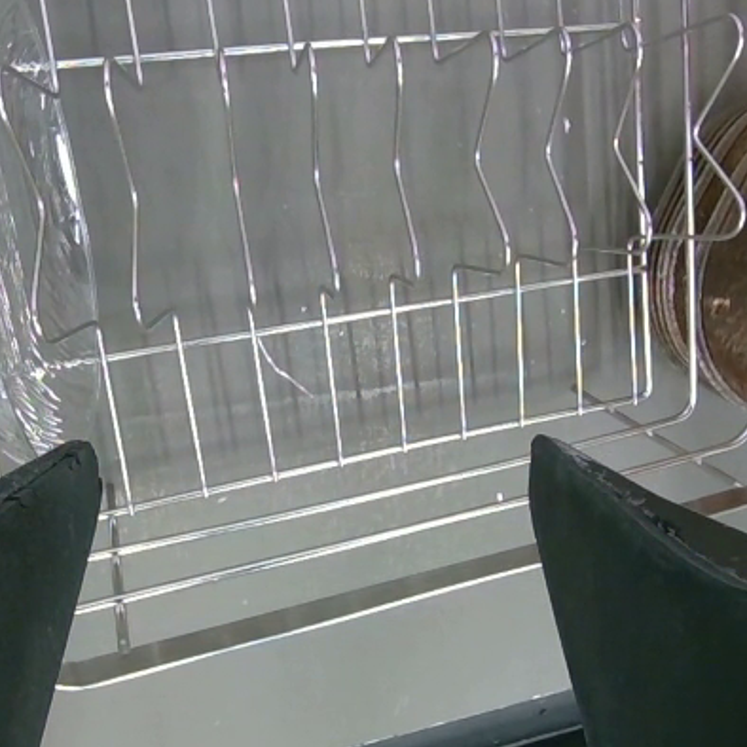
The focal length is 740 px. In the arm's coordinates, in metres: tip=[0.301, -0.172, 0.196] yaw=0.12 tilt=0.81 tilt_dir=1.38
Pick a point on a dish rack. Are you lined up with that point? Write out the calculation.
Dish rack: pixel (448, 285)
Spot straight below the gripper: (188, 363)
Offset right in the picture ~ 0.122 m
Offset up in the picture ~ 0.033 m
Picture right, in the arm's axes = (cos(yaw), sin(yaw)) = (cos(0.12), sin(0.12)) = (0.993, 0.120)
Picture up, in the arm's axes = (-sin(yaw), cos(yaw)) = (-0.120, 0.993)
Move = offset right * picture right + offset up * picture up = 0.122 * (0.993, 0.120) + 0.033 * (-0.120, 0.993) = (0.117, 0.047) m
Goal = tip + move = (0.301, -0.172) + (0.117, 0.047) = (0.418, -0.125) m
Distance to move = sqrt(0.117**2 + 0.047**2) = 0.126 m
Lined up (within 0.02 m)? 0.126 >= 0.02, so no
